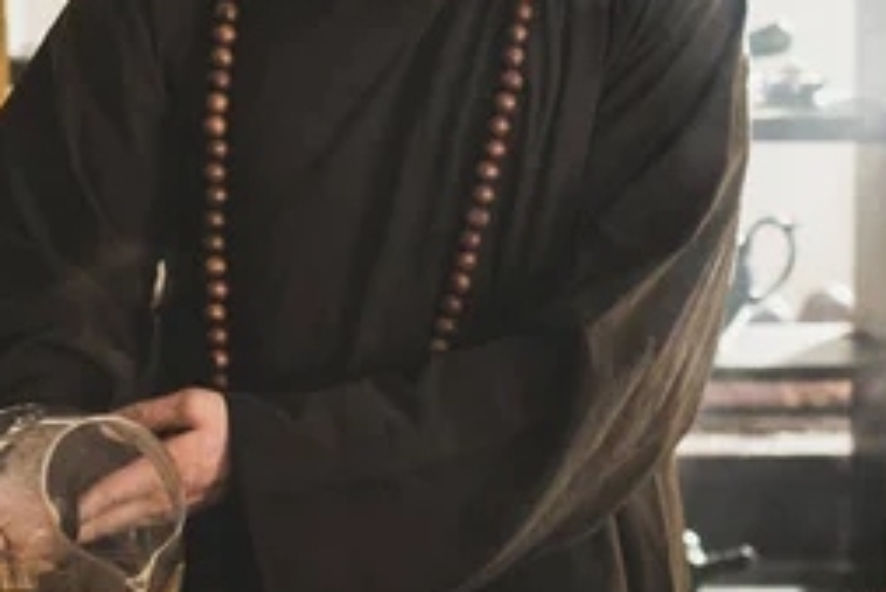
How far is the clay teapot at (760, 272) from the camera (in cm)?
439.8
